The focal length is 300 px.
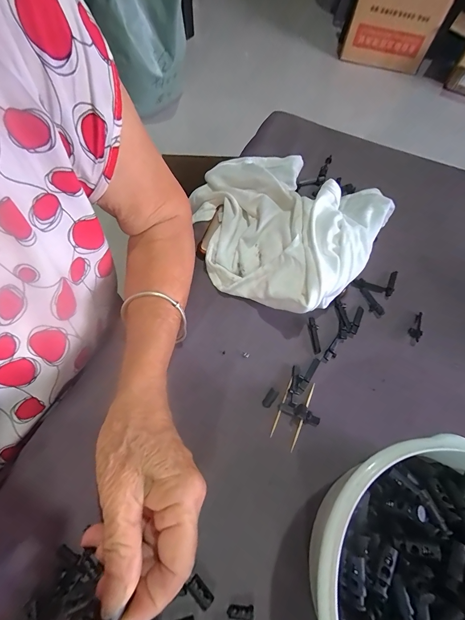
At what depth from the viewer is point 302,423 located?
0.25 metres

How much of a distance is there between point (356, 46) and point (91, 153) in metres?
1.82

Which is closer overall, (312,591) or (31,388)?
(312,591)

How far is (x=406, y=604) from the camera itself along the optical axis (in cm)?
16.7

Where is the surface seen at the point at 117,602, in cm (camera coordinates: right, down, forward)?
(-6.0, 15.2, 15.4)

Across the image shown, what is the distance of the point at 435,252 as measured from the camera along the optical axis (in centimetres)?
36.6

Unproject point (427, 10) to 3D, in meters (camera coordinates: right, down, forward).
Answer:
(0.796, -1.221, 1.209)

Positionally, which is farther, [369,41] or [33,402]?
[369,41]

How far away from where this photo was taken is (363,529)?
0.610 ft

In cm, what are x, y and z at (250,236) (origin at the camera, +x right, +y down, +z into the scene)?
(1.9, -7.7, 31.2)

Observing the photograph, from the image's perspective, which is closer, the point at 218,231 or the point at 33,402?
the point at 33,402

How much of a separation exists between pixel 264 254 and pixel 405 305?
159 mm

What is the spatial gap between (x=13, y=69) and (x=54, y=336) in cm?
16.1

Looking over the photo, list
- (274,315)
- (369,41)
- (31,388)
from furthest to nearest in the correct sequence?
(369,41) > (274,315) > (31,388)

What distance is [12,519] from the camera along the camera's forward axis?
21.6cm

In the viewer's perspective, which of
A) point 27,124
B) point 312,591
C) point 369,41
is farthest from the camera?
point 369,41

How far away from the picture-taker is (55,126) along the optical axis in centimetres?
16.3

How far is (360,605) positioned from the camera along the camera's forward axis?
0.17 m

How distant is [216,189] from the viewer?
1.207ft

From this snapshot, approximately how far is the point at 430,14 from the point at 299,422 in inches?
69.99

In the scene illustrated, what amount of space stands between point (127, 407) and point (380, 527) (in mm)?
178

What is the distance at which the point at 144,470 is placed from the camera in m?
0.17

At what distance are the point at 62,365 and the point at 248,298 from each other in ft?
0.58
